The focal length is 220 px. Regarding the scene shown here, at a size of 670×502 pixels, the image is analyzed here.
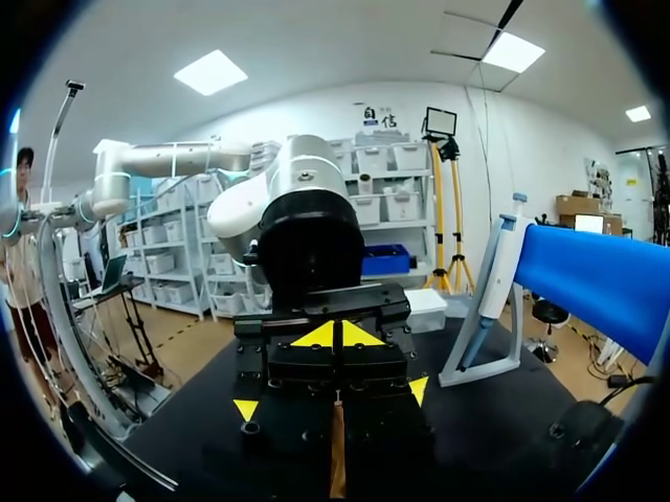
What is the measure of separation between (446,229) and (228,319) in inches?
103.45

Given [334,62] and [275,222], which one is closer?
[275,222]

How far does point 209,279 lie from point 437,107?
10.563 feet

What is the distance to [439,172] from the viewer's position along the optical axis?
1541 millimetres

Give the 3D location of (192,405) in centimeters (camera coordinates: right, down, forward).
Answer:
(-25.9, 28.4, 24.2)

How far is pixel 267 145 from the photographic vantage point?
180.0cm

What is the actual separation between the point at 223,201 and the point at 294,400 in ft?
0.915

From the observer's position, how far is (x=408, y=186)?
157.8cm

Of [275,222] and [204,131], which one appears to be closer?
[275,222]

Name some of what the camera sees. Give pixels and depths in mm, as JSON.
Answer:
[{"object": "pipette", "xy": [490, 292], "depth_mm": 198}]

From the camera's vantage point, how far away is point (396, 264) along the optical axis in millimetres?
1729

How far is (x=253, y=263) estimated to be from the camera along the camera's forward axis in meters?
0.197

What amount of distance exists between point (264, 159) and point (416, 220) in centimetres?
143.9

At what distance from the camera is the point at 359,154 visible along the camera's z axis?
1.761 meters

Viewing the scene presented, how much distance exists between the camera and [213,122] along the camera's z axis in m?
2.418

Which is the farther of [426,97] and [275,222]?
[426,97]

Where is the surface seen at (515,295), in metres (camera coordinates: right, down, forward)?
(0.266, 0.078, 0.249)

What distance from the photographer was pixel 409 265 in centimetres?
183.7
